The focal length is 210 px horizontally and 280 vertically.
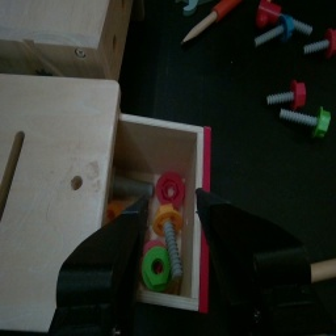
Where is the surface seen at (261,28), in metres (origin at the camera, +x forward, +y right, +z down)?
(0.360, 0.165, -0.188)

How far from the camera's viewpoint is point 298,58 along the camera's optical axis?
1.112ft

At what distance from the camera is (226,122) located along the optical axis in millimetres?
301

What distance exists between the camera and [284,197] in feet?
0.877

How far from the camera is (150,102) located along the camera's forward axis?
311mm

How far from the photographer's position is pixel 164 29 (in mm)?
359

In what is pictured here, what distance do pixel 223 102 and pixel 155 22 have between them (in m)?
0.169

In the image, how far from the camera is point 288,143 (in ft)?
0.955

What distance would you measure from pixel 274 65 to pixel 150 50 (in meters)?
0.206

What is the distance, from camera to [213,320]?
0.225m

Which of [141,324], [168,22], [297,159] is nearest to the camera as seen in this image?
[141,324]

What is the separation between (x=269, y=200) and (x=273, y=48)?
0.671 ft

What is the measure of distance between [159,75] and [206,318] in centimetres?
26.3

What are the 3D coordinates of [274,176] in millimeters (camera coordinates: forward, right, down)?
(276, 143, 7)

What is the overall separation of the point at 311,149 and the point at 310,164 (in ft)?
0.064

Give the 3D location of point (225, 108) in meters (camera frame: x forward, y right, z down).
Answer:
(0.308, 0.085, -0.069)

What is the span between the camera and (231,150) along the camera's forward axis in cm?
28.7

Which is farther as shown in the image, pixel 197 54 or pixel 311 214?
pixel 197 54

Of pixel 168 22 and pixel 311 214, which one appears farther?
pixel 168 22

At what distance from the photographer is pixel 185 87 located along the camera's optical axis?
31.9 centimetres

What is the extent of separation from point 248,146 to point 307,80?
0.141 meters

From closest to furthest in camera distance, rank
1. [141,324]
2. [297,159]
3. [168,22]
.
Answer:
[141,324] < [297,159] < [168,22]

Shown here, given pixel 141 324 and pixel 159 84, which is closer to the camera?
pixel 141 324
